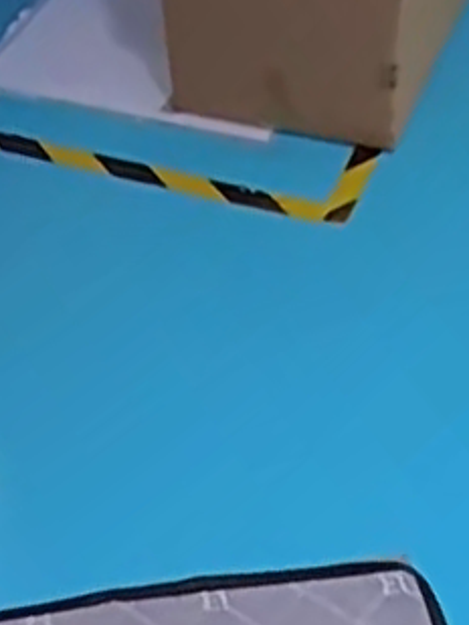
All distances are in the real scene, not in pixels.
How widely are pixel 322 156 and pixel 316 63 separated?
0.135 meters

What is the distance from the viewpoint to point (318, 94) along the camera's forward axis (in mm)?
1719

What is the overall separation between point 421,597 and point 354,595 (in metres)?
0.038

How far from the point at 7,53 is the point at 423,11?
0.687 meters

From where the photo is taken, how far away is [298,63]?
171.4cm

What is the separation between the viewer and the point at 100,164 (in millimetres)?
1721

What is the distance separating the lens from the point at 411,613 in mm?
704

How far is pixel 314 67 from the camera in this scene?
1706 millimetres

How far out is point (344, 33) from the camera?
167.1cm

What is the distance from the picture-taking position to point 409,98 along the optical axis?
1641mm

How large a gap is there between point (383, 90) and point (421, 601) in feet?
3.459

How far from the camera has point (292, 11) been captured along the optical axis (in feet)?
5.528

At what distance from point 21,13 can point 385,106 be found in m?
0.748

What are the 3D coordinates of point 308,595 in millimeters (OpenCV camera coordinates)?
(43, 164, 718)

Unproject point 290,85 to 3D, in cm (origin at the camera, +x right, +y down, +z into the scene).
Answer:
(7.8, -31.8, 171.7)

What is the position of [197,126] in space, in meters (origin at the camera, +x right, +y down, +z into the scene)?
(-0.056, -0.279, 1.834)

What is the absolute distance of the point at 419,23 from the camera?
1596 millimetres
